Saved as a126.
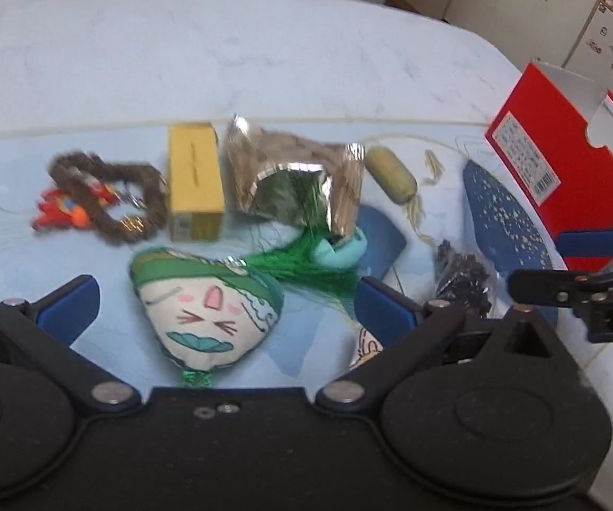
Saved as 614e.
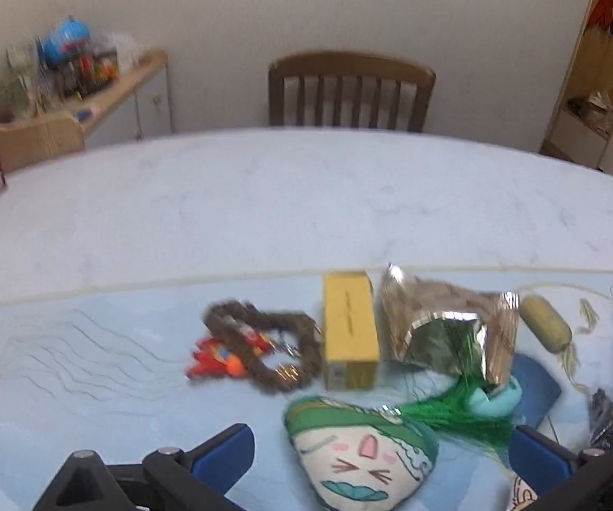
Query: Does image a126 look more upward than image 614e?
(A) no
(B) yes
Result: A
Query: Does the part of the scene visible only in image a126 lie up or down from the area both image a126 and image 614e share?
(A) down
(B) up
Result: A
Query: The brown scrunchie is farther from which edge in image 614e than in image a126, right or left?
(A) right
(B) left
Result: B
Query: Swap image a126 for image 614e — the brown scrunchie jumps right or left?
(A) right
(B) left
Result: A
